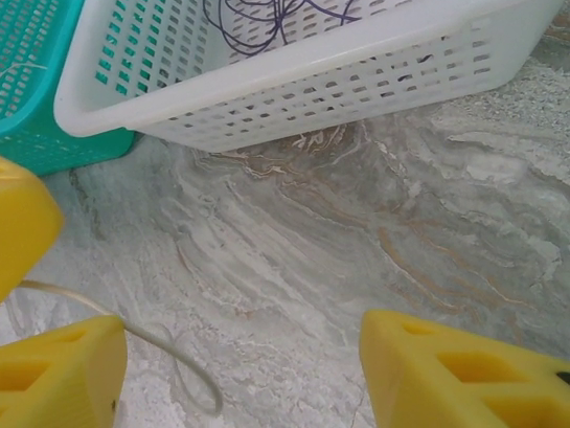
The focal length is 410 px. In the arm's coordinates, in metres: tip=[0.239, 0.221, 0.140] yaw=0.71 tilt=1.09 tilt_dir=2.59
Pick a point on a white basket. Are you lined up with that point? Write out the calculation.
White basket: at (169, 38)
Spot straight below the gripper: (382, 378)
Gap right in the image ≈ -0.094 m
Gap up in the image ≈ 0.228 m
Image right, in the arm's axes = (cos(yaw), sin(yaw)) = (cos(0.71), sin(0.71)) = (0.758, 0.652)
Image up, in the arm's axes = (-sin(yaw), cos(yaw)) = (-0.652, 0.758)
Move = gap right · image right + gap up · image up = -0.094 · (0.758, 0.652) + 0.228 · (-0.652, 0.758) = (-0.220, 0.112) m
Target = tip + move = (0.239, 0.221) + (-0.220, 0.112) = (0.019, 0.333) m
Distance to move = √((-0.220)² + 0.112²) = 0.247 m
Lined up (within 0.02 m)? 0.247 ≥ 0.02, so no
